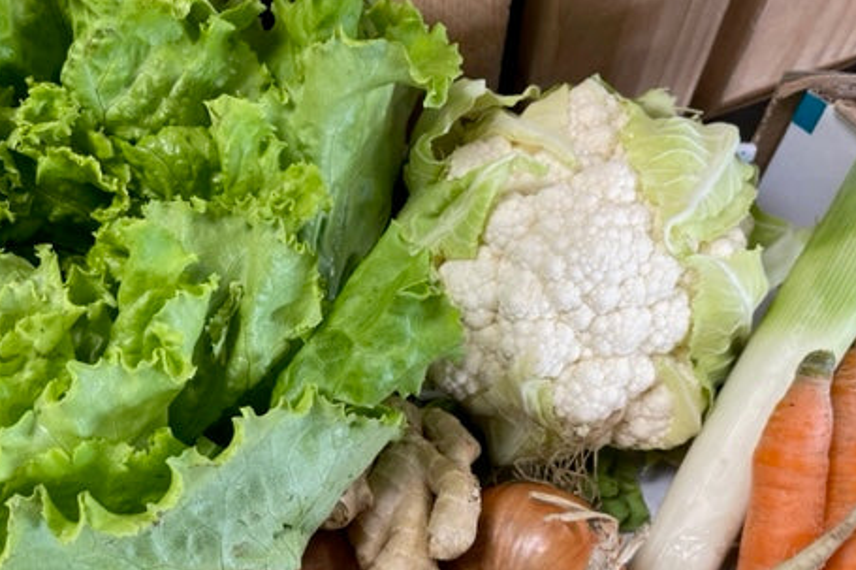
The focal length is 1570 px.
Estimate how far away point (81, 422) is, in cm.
50.4
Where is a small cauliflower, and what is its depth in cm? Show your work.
Pixel: (586, 266)
Endpoints: (540, 96), (634, 446)
Span in the image = √((634 - 540)² + (446 - 96)²) = 362 px
Real span ≈ 15.0 cm
Distance = focal length × real span / span in the image = 1570 × 15.0 / 362 = 65.1 cm
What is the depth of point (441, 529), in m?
0.600
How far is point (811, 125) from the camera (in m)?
0.734
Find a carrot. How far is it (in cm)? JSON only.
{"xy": [783, 518], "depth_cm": 63.7}
